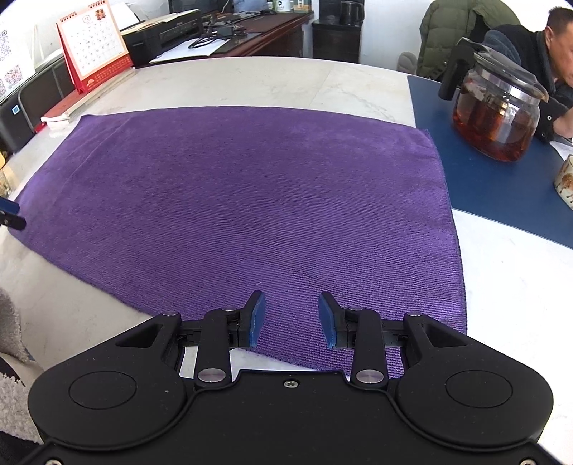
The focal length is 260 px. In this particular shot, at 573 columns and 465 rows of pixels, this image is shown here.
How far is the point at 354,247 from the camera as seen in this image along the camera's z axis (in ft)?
0.705

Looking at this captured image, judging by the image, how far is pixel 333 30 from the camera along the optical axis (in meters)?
1.304

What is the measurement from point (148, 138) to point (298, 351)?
350 millimetres

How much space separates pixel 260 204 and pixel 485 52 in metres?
0.361

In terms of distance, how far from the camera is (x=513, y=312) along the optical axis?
0.167 metres

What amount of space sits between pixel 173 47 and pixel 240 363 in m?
1.107

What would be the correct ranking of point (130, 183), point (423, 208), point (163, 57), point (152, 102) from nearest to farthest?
point (423, 208) < point (130, 183) < point (152, 102) < point (163, 57)

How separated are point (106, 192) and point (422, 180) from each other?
1.218 ft

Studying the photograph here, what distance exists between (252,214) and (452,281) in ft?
0.605

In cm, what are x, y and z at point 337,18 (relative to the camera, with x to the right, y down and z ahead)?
(31.1, -142.2, 132.6)

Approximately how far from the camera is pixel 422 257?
206 millimetres

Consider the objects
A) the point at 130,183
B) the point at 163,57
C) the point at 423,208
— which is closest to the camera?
the point at 423,208

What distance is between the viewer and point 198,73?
0.500 metres

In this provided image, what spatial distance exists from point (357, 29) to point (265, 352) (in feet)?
5.833

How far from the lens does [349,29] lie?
1273mm

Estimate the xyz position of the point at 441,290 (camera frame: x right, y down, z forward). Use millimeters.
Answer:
(121, 46, 187)

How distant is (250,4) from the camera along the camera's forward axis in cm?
126.3

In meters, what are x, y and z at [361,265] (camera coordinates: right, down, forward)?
(0.056, 0.025, 0.205)

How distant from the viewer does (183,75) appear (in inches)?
19.98

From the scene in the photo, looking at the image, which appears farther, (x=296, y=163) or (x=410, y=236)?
(x=296, y=163)

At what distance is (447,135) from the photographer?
32.0cm

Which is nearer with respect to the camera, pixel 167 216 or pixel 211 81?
pixel 167 216

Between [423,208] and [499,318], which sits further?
[423,208]
